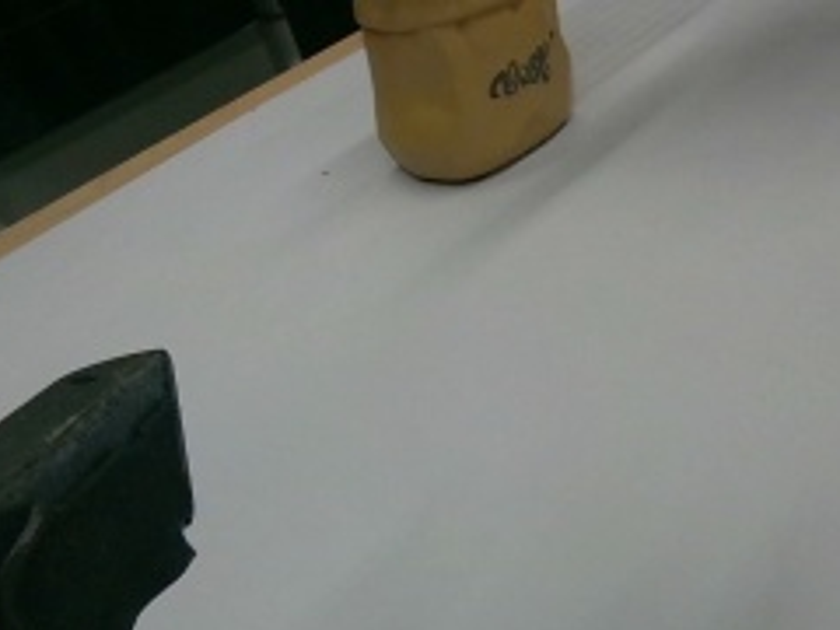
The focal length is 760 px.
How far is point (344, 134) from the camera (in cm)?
38.0
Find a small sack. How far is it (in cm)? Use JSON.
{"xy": [470, 57], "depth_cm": 27.5}
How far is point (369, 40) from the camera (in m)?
0.29
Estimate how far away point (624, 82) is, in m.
0.34
